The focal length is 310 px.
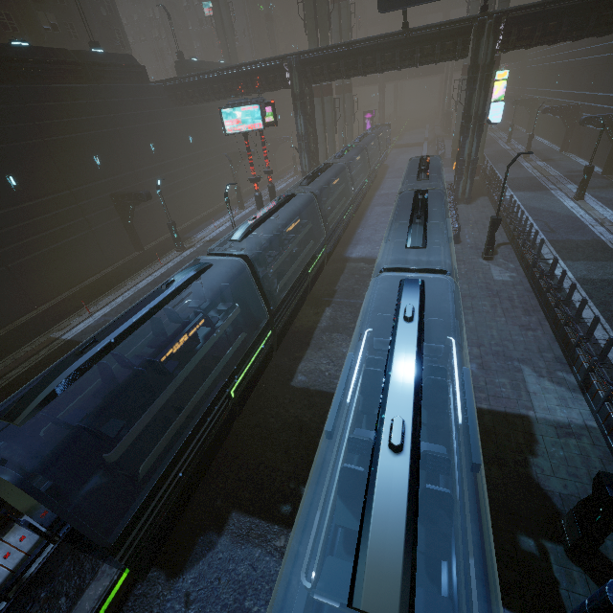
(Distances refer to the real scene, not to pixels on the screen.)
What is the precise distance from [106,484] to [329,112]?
37.7 metres

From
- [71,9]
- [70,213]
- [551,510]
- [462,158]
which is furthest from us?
[71,9]

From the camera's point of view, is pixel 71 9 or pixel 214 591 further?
pixel 71 9

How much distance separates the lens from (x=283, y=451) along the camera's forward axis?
10.9 metres

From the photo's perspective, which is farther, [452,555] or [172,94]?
[172,94]

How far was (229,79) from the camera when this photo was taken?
26094 millimetres

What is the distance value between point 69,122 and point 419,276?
25922mm

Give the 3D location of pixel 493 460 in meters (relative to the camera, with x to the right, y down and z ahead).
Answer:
(5.31, 4.36, 8.70)

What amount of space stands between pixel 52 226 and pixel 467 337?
84.8 ft

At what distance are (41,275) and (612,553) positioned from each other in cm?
2884

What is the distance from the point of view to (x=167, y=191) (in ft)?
96.6

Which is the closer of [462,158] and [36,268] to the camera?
[36,268]

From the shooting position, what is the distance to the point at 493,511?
768 centimetres

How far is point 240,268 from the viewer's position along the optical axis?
36.5ft

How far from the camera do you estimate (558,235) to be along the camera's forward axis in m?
19.5

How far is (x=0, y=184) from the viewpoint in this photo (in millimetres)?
17984

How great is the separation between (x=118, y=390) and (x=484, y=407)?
11161mm

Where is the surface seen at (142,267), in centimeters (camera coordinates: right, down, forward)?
(-1267, -299, 2364)

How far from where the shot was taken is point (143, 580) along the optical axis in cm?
745

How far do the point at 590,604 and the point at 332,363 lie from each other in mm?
10528

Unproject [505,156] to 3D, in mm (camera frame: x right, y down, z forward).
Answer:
(25289, -19073, 39000)

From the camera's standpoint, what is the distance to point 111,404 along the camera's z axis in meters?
7.97

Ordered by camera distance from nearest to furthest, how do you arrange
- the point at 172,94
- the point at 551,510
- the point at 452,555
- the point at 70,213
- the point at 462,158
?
the point at 452,555, the point at 551,510, the point at 70,213, the point at 462,158, the point at 172,94
